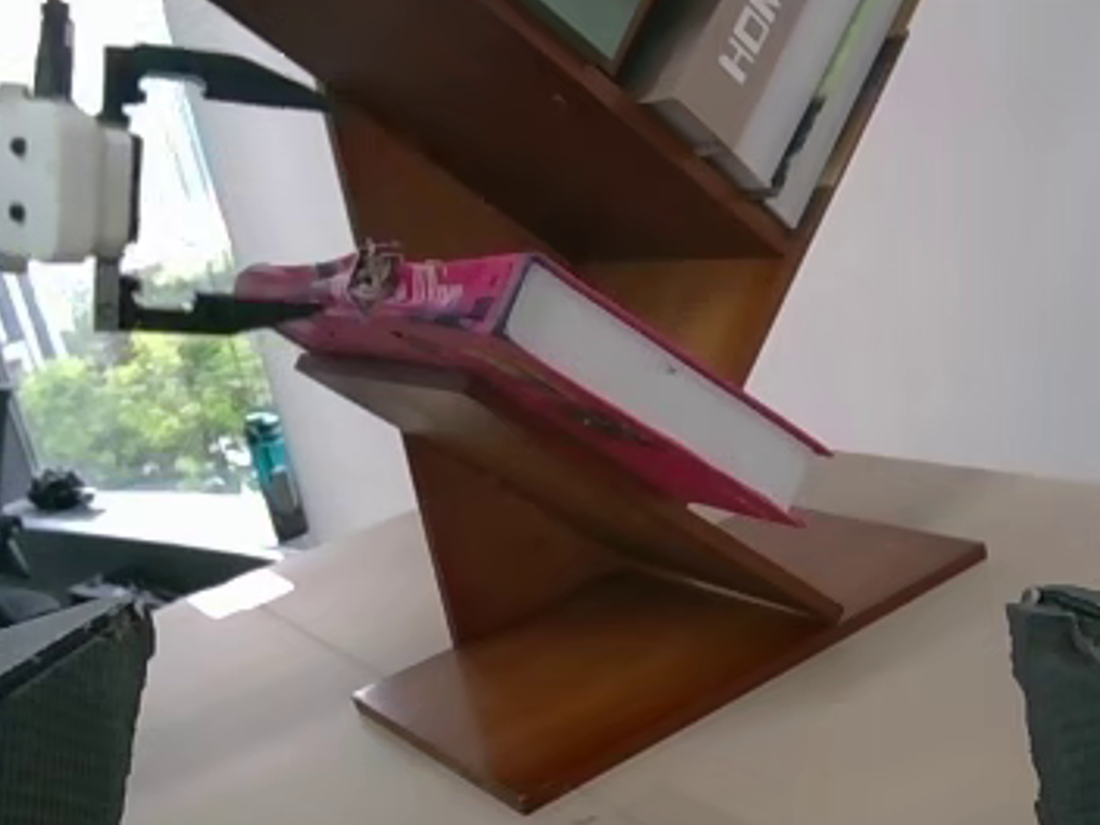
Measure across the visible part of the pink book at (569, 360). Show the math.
True size ≈ 18.4 cm
Endpoints: (325, 262), (812, 459)
Apparent size = √((812 - 325)² + (459 - 262)²) = 525 px
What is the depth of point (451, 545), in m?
0.636
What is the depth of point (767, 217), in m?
0.508
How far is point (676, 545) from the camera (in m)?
0.568
